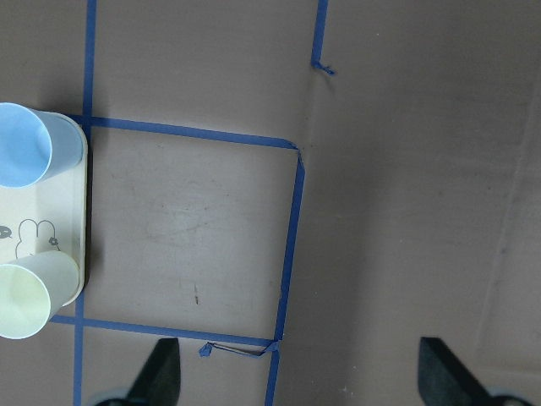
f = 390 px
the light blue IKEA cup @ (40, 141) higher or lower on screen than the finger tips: higher
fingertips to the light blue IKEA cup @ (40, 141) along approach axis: 28 cm
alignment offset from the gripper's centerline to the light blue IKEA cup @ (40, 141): left: 27 cm, up: 10 cm
